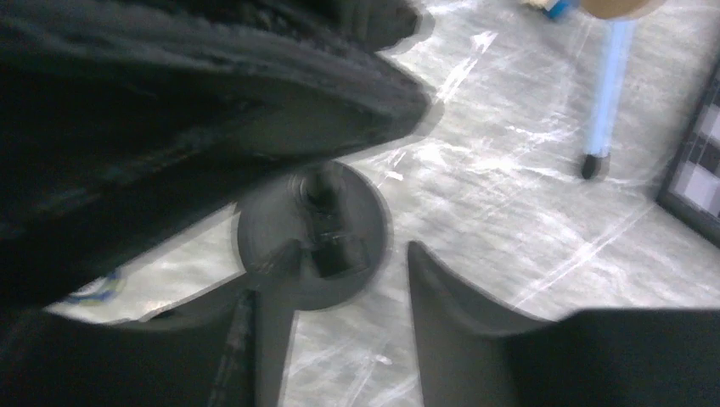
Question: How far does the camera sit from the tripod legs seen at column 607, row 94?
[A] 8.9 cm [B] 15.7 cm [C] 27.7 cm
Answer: C

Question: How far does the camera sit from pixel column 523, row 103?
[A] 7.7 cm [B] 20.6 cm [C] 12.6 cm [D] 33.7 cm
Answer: D

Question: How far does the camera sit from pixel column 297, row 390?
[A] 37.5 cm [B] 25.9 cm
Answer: B

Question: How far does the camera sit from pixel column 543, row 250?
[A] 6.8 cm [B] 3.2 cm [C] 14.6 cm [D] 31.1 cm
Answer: D

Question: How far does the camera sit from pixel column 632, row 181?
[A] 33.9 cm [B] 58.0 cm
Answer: A

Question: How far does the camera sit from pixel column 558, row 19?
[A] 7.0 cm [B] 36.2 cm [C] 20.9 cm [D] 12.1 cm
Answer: B

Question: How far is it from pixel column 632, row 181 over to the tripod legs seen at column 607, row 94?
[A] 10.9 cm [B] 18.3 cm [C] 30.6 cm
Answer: A

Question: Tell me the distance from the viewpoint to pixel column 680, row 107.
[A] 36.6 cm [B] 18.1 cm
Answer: A

